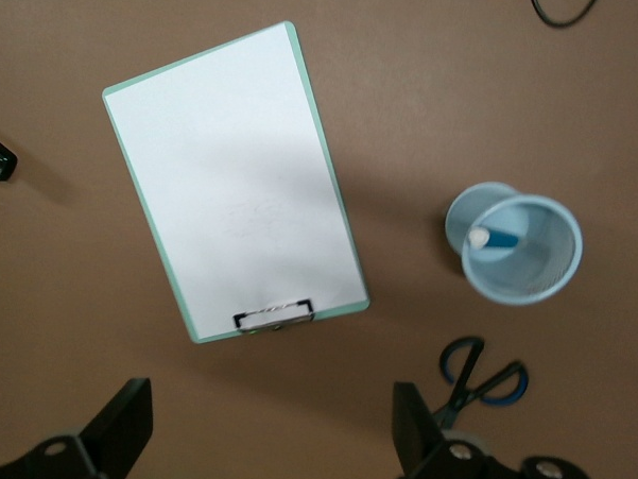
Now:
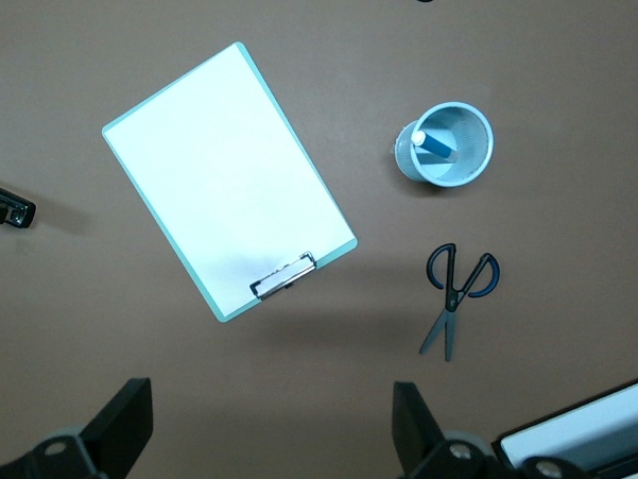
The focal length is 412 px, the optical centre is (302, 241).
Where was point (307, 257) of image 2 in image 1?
[306, 304]
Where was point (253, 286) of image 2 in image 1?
[237, 317]
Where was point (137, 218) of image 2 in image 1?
[125, 204]
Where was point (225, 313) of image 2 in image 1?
[201, 336]
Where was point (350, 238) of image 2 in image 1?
[362, 299]
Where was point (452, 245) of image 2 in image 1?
[480, 342]
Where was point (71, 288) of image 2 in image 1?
[42, 259]
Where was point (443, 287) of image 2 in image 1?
[453, 381]
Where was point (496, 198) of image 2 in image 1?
[555, 302]
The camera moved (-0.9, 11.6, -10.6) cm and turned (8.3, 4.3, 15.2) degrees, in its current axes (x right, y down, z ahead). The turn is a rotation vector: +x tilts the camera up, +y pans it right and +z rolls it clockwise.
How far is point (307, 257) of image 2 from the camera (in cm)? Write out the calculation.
In image 1: (306, 304)
Lens distortion: small
Corrected for the turn = (306, 304) rotated by (-8.3, -4.3, -15.2) degrees = (300, 367)
Disparity in y = 367 - 257 = 110 px
Pixels from centre = 367 - 241 = 126 px
Depth = (focal length * move down - pixels from centre * move ahead) / disparity = (412 * 11.6 - 126 * (-10.6)) / 110 = (4779.2 - (-1335.6)) / 110 = 6114.8 / 110 = 55.6 cm
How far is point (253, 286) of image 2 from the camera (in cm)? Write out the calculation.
In image 1: (237, 317)
Lens distortion: small
Corrected for the turn = (237, 317) rotated by (-8.3, -4.3, -15.2) degrees = (234, 401)
Disparity in y = 401 - 286 = 115 px
Pixels from centre = 401 - 241 = 160 px
Depth = (focal length * move down - pixels from centre * move ahead) / disparity = (412 * 11.6 - 160 * (-10.6)) / 115 = (4779.2 - (-1696)) / 115 = 6475.2 / 115 = 56.3 cm
